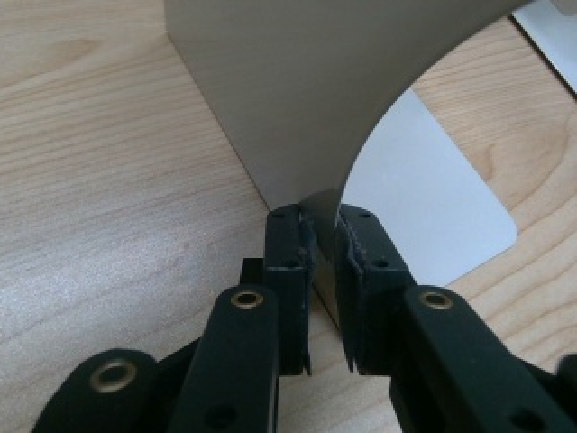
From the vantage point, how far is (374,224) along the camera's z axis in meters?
0.092

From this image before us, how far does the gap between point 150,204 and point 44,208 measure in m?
0.030

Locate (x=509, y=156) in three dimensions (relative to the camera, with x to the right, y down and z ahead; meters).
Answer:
(0.093, -0.025, 0.166)

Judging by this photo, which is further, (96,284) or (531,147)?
(531,147)

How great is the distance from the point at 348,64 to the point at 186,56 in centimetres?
9.8

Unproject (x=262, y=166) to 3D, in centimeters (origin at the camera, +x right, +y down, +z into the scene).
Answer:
(-0.7, -1.4, 11.0)

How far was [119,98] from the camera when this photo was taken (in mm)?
136

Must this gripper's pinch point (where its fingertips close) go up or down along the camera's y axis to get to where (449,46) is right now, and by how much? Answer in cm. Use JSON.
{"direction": "up", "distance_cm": 3.0}

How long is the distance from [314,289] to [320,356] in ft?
0.075

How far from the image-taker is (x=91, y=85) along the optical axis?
0.136m

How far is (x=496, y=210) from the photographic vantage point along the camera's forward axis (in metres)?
0.150

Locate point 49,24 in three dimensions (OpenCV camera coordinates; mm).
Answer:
(-91, -73, 145)

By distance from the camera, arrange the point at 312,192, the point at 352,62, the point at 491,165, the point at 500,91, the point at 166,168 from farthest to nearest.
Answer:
the point at 500,91
the point at 491,165
the point at 166,168
the point at 312,192
the point at 352,62

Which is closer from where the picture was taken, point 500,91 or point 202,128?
point 202,128

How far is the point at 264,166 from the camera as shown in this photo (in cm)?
10.9

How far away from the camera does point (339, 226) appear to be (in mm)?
92

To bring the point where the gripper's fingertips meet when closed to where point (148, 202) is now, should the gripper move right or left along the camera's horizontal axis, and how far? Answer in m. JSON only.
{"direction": "left", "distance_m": 0.051}

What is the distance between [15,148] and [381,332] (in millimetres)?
120

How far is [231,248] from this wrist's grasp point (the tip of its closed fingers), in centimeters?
2.7

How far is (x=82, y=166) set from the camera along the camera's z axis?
12.1 cm

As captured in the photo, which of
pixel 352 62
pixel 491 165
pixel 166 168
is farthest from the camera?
pixel 491 165

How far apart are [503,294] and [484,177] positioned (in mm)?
48

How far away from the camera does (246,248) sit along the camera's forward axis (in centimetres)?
12.2

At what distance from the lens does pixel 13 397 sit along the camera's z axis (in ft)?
0.298

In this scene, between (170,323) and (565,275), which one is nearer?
(170,323)

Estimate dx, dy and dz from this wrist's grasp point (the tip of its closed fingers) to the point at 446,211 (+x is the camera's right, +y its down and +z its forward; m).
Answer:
(0.046, -0.008, 0.022)
